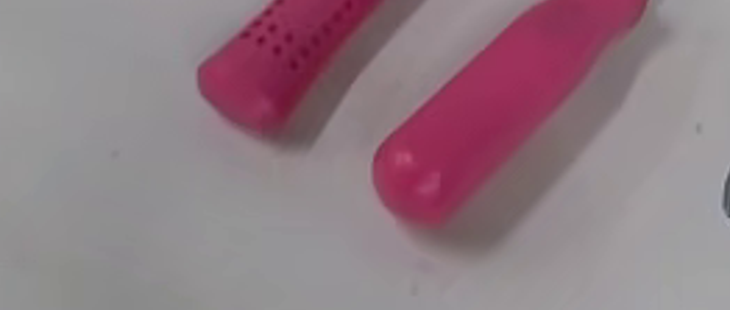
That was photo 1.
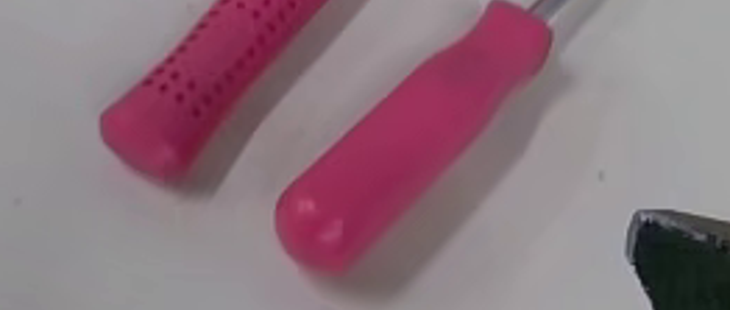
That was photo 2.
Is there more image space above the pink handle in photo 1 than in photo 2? no
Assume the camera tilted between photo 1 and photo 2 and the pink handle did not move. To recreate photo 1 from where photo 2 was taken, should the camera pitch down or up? down
